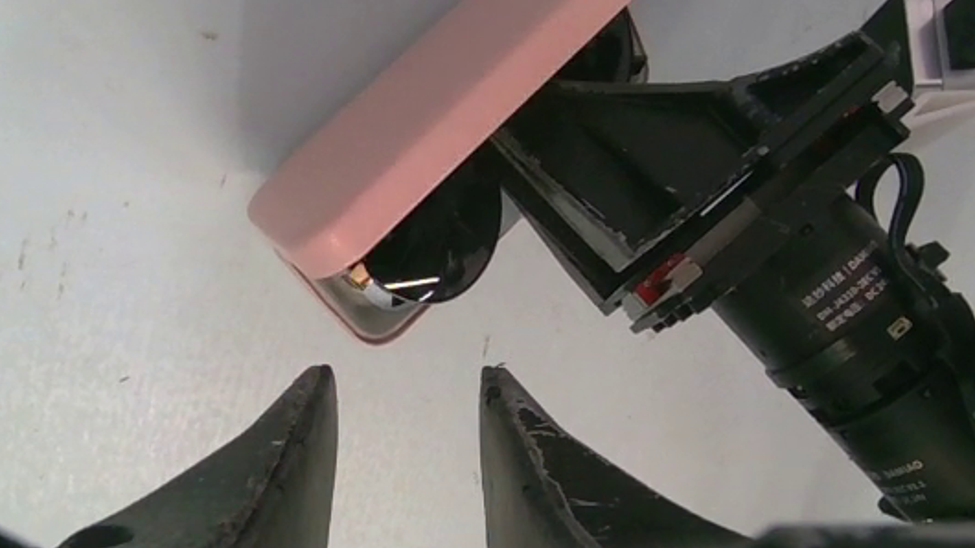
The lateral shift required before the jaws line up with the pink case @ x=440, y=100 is 0.01 metres right.
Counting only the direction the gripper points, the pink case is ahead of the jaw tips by 0.09 metres.
